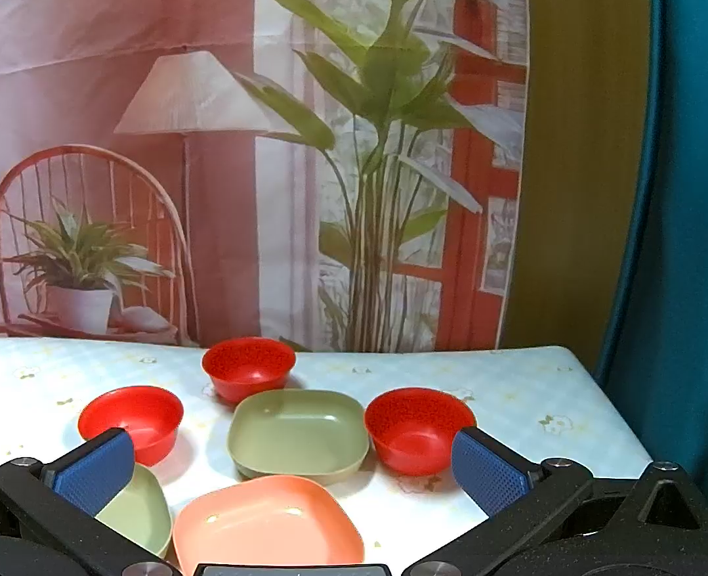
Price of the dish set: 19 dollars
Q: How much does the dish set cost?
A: 19 dollars
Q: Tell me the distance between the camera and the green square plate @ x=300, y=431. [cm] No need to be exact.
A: 54
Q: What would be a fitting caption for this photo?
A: A robot gripper faces a table set with colourful bowls and plates.
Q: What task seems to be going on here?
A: Picking up or sorting dishes
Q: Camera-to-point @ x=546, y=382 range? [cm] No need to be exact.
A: 66
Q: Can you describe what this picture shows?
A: Black gripper jaws with blue pads reach over a pale patterned tablecloth holding several dishes, in front of a printed scene of plants, a lamp and a chair.
